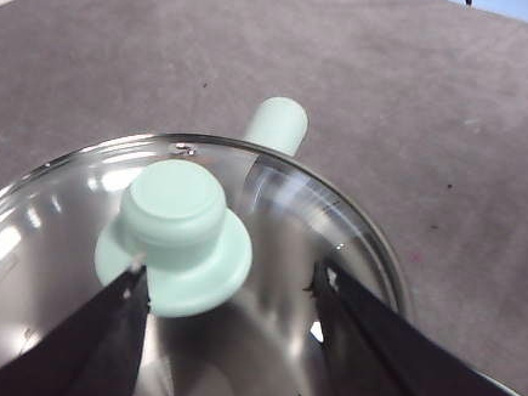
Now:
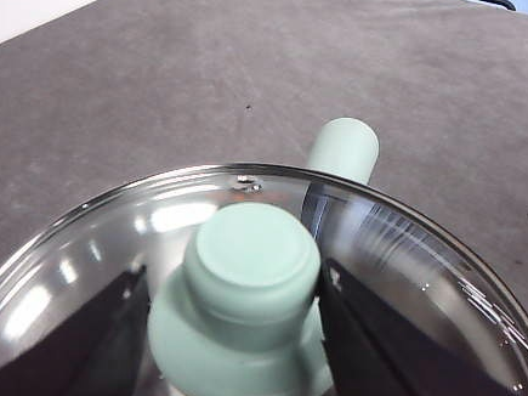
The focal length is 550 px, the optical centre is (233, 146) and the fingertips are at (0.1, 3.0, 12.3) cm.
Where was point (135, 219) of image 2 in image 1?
[89, 179]
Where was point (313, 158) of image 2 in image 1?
[249, 131]
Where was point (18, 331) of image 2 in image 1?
out of view
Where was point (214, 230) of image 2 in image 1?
[143, 178]
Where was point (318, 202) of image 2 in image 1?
[243, 166]
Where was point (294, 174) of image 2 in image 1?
[223, 142]
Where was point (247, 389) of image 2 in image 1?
[172, 295]
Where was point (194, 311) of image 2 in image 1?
[131, 240]
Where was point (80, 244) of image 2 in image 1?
[44, 197]
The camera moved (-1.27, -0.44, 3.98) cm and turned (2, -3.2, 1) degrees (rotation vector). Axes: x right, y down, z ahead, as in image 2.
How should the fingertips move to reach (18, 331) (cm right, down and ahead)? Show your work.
Match in image 1: out of view, so can't triangulate
Depth by eye ≈ 15.0 cm
Right of the camera = (x - centre x) × depth / focal length = (18 - 233) × 15.0 / 550 = -5.9 cm
Down from the camera = (y - centre y) × depth / focal length = (331 - 146) × 15.0 / 550 = 5.0 cm
Offset = (right, down, depth) - fingertips = (-5.9, 5.0, 15.0) - (0.1, 3.0, 12.3) = (-6.0, 2.0, 2.7) cm
Between the fingers? no
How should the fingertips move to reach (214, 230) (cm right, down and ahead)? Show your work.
Match in image 1: (143, 178)
Lens distortion: small
Corrected for the turn = (143, 178) rotated by (-2, 3.2, -1) degrees = (175, 198)
Parallax in x = 175 - 214 = -39 px
Pixels from centre = 175 - 233 = -58 px
Depth = (focal length × move right - pixels from centre × move ahead) / parallax = (550 × (-1.27) - (-58) × 3.98) / (-39) = (-698.5 - (-230.84)) / (-39) = -467.66 / (-39) = 12.0 cm
Right of the camera = (x - centre x) × depth / focal length = (214 - 233) × 12.0 / 550 = -0.4 cm
Down from the camera = (y - centre y) × depth / focal length = (230 - 146) × 12.0 / 550 = 1.8 cm
Offset = (right, down, depth) - fingertips = (-0.4, 1.8, 12.0) - (0.1, 3.0, 12.3) = (-0.5, -1.2, -0.3) cm
Between the fingers? maybe
